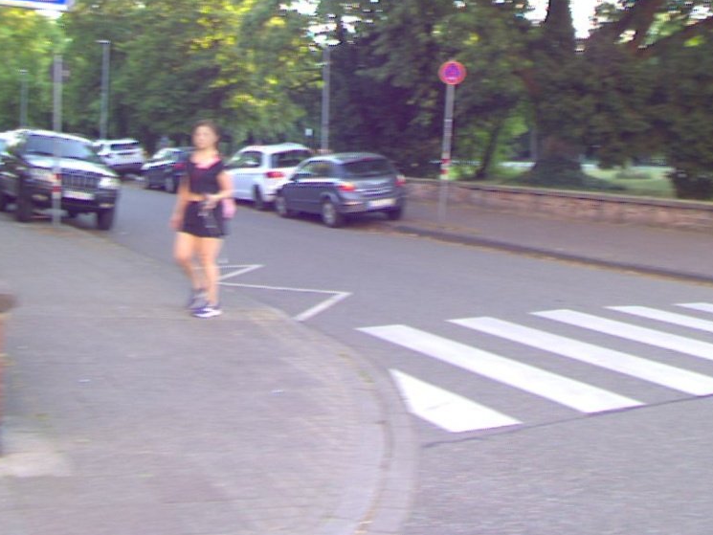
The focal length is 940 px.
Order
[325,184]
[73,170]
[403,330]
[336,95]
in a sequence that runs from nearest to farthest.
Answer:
[403,330], [73,170], [325,184], [336,95]

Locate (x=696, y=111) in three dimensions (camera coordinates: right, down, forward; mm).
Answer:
(6607, -2968, 18888)

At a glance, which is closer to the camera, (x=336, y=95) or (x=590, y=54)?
(x=590, y=54)

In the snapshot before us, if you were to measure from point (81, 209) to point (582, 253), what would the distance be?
10.9 metres

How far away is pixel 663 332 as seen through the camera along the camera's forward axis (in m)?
8.53

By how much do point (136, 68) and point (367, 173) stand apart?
28631 millimetres

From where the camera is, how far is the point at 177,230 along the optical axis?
322 inches

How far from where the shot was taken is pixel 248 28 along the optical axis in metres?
39.9

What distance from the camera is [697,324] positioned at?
906 centimetres

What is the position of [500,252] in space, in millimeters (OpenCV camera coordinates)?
(2252, -263, 15261)

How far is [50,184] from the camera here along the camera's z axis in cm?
1520

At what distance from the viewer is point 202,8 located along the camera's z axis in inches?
1711

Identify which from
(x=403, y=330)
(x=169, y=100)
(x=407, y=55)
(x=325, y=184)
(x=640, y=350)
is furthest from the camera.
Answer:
(x=169, y=100)

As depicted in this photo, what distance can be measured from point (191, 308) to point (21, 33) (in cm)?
3198

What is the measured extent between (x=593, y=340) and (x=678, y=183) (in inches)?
534

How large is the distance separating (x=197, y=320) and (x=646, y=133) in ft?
47.1

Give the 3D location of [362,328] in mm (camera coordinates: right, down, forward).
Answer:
(31, 501, 8402)

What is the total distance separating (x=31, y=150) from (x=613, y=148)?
464 inches

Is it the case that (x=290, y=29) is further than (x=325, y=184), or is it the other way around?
(x=290, y=29)

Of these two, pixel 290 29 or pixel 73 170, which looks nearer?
pixel 73 170

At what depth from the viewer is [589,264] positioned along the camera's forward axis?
1379 cm

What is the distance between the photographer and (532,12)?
25226mm

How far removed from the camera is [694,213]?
56.3 ft
